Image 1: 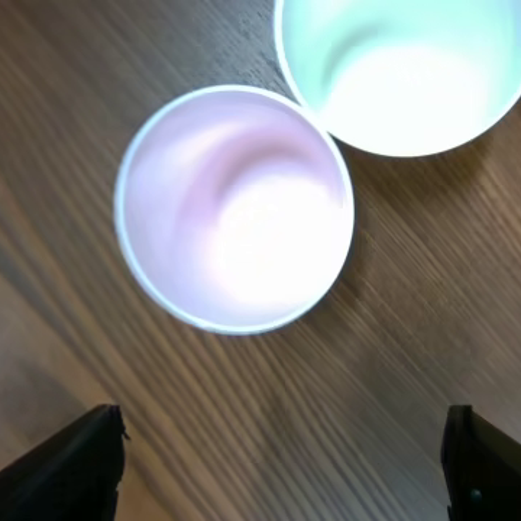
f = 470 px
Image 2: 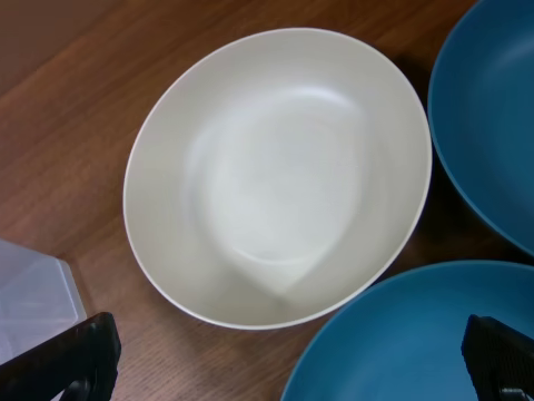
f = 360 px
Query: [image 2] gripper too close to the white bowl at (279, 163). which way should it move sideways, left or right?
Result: right
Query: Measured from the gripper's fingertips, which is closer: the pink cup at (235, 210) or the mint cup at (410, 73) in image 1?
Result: the pink cup
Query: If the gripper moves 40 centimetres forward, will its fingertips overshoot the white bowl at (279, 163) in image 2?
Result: yes
